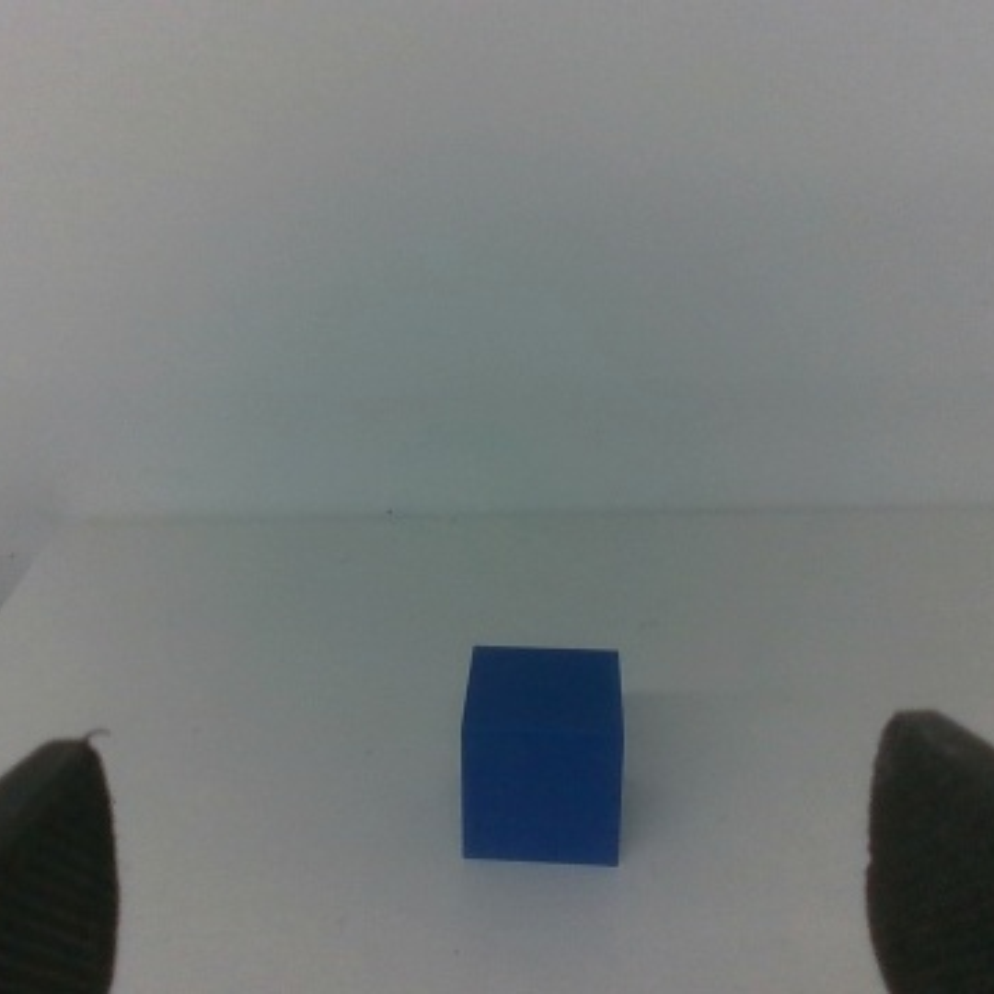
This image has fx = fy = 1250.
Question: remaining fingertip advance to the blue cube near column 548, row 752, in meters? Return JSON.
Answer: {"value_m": 0.230}

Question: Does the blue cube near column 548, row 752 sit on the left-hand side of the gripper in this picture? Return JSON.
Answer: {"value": false}

